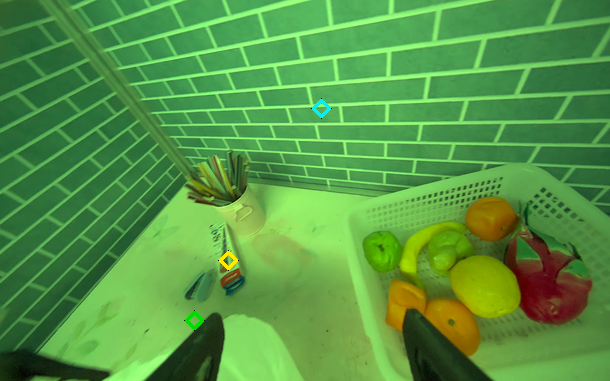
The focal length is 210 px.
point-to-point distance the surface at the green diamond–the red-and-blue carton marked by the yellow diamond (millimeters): 126
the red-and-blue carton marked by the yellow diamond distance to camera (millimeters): 501
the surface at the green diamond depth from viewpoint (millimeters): 447
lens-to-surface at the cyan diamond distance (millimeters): 456
